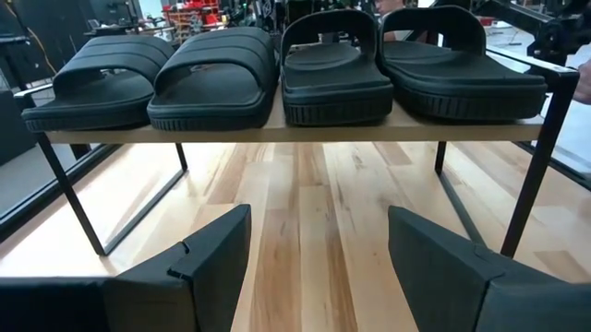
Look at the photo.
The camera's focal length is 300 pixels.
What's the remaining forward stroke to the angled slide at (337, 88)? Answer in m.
0.109 m
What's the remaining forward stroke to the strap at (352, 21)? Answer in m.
0.227 m
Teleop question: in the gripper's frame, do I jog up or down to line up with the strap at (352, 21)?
up
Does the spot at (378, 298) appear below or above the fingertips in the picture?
below
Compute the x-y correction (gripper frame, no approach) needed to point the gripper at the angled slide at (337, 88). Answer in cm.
1.6 cm to the right / 3.8 cm up
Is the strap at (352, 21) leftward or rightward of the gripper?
right
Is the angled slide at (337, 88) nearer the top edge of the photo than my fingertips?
yes
